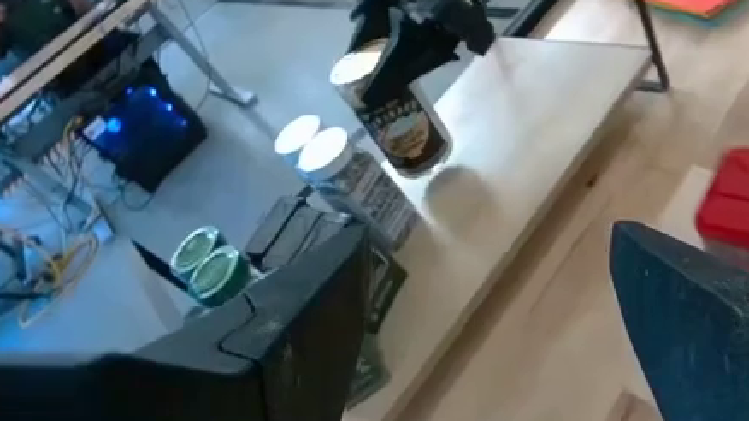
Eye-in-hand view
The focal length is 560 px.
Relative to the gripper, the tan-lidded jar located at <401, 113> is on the left.
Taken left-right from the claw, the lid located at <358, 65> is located 7.1 centimetres to the left.
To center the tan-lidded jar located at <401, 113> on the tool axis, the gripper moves 3.7 centimetres to the left and 6.7 centimetres down.
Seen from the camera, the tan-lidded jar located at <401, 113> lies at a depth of 44.5 centimetres.
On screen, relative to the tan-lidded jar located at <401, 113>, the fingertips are lower.
